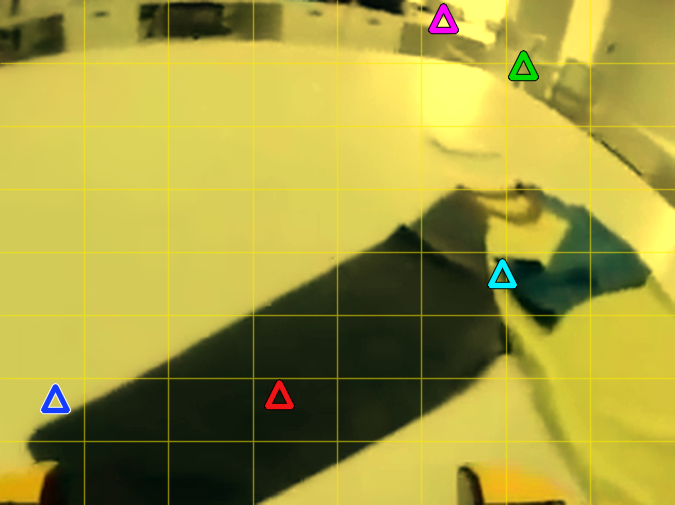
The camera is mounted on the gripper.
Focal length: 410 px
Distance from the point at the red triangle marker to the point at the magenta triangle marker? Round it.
177 inches
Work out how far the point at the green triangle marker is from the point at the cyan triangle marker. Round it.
102 inches
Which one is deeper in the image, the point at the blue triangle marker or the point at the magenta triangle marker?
the point at the magenta triangle marker
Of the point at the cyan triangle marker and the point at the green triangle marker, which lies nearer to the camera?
the point at the cyan triangle marker
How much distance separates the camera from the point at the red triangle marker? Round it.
9 inches
